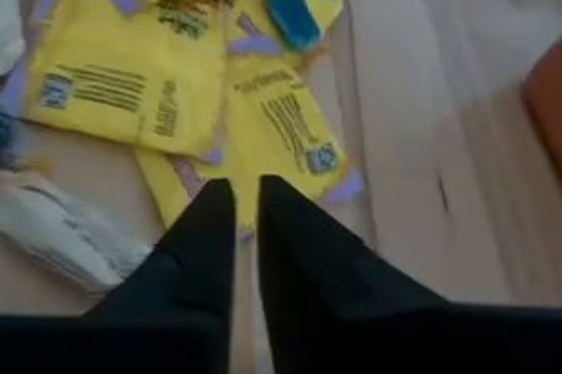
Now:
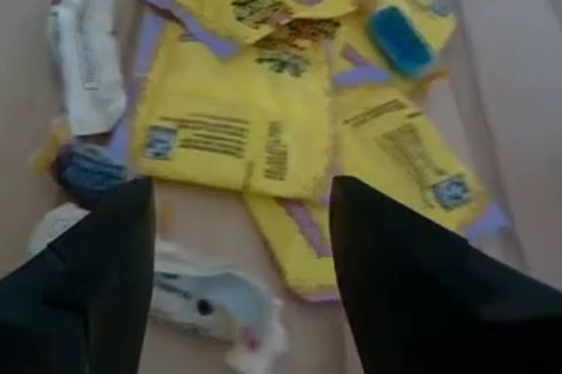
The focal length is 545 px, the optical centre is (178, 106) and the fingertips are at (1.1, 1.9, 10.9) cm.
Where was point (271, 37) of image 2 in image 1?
out of view
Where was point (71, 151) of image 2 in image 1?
out of view
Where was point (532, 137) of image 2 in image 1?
[393, 115]
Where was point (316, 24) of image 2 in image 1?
out of view
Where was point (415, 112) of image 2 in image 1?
[298, 84]
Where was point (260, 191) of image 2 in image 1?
[149, 145]
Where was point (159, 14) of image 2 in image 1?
out of view
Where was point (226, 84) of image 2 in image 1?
[126, 39]
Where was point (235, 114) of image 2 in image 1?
[132, 69]
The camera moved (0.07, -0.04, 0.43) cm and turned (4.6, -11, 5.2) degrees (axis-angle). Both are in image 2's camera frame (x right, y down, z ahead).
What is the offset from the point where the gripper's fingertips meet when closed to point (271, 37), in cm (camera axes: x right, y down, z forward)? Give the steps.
Match in image 1: out of view, so can't triangulate
Depth by eye ≈ 22.1 cm
Right of the camera = (x - centre x) · depth / focal length = (271 - 178) · 22.1 / 545 = 3.8 cm
Down from the camera = (y - centre y) · depth / focal length = (37 - 106) · 22.1 / 545 = -2.8 cm
Offset = (right, down, depth) - fingertips = (3.8, -2.8, 22.1) - (1.1, 1.9, 10.9) = (2.7, -4.7, 11.2) cm
If I closed now, would that point be between the fingertips? no
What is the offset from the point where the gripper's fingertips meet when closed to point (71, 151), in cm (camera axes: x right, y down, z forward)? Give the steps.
Match in image 1: out of view, so can't triangulate
Depth by eye ≈ 17.0 cm
Right of the camera = (x - centre x) · depth / focal length = (71 - 178) · 17.0 / 545 = -3.3 cm
Down from the camera = (y - centre y) · depth / focal length = (151 - 106) · 17.0 / 545 = 1.4 cm
Offset = (right, down, depth) - fingertips = (-3.3, 1.4, 17.0) - (1.1, 1.9, 10.9) = (-4.4, -0.5, 6.1) cm
If I closed now, would that point be between the fingertips? no
